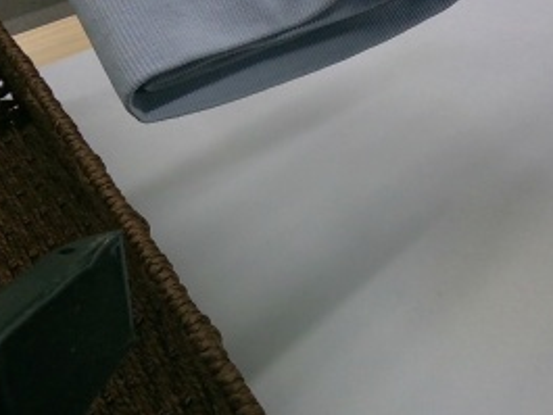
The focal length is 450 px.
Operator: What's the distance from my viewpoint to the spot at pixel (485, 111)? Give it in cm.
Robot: roughly 37.2 centimetres
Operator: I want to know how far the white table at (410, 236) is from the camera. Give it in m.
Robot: roughly 0.299 metres
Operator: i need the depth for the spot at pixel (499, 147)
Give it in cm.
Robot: roughly 34.8 centimetres
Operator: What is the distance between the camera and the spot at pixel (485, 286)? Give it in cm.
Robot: roughly 27.6 centimetres
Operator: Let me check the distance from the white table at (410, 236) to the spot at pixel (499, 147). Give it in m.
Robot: roughly 0.121 metres
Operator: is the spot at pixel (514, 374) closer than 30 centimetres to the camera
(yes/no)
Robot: yes
